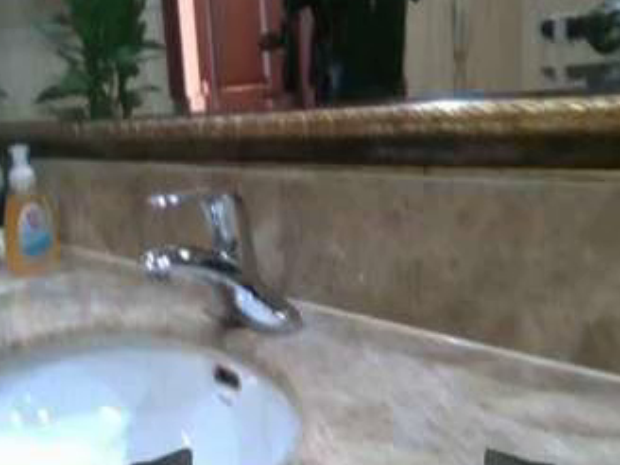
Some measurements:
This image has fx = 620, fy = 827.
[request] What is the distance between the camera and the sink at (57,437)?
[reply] 0.585 metres
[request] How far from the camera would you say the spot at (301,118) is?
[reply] 0.711 metres
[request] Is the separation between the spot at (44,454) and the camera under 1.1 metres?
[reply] yes
